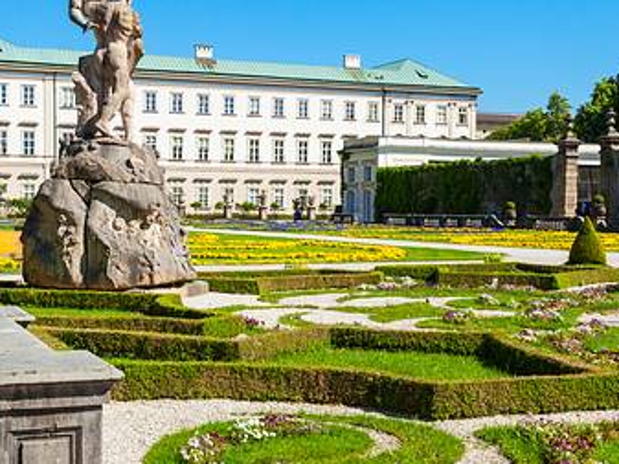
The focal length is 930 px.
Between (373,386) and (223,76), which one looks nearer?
(373,386)

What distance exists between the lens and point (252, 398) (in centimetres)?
777

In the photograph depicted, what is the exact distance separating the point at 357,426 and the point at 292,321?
15.8ft

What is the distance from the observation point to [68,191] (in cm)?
1246

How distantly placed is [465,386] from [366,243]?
80.6ft

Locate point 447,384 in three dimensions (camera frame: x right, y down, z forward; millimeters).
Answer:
(1054, 1171, 7163)

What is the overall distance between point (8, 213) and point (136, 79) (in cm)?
1682

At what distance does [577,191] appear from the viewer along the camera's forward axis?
4721cm

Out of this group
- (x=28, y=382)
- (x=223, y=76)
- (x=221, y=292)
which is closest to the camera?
(x=28, y=382)

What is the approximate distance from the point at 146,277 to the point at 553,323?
18.0 feet

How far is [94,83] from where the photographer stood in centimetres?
1366

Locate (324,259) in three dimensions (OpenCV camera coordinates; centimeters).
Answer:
(35, 68, 2285)

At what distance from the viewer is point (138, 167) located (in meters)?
12.8

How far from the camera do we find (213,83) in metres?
74.9

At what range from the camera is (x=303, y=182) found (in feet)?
254

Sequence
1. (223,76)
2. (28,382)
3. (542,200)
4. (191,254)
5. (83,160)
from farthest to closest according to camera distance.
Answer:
(223,76) → (542,200) → (191,254) → (83,160) → (28,382)

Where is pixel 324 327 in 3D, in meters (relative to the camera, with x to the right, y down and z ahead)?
(0.15, 1.02, 9.97)

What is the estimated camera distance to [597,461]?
5.79 metres

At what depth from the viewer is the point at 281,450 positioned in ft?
20.1

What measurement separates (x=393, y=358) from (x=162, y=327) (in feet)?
7.91

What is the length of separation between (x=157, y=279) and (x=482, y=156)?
5569 centimetres

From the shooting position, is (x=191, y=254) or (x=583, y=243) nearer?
(x=583, y=243)

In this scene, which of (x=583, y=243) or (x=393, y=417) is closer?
(x=393, y=417)
